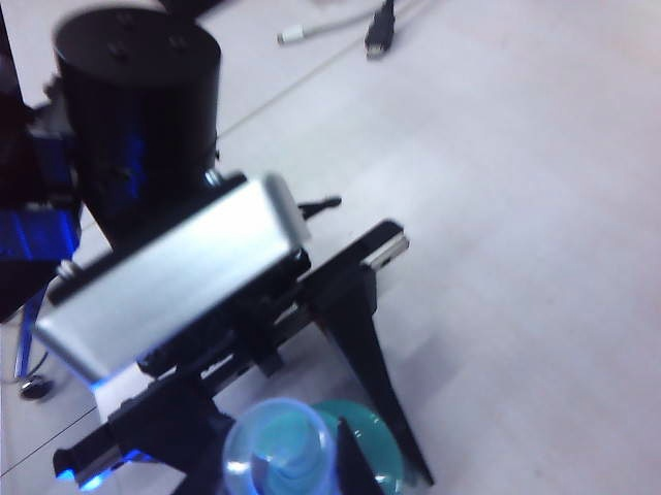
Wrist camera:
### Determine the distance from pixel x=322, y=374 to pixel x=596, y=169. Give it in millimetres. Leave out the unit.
192

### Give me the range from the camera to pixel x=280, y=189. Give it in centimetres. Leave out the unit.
12.4

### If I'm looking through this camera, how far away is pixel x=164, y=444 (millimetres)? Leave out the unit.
176

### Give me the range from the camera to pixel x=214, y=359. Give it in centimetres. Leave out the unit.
19.4

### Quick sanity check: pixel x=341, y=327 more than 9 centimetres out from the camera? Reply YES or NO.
YES

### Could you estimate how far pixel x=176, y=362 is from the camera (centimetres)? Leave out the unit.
19.0

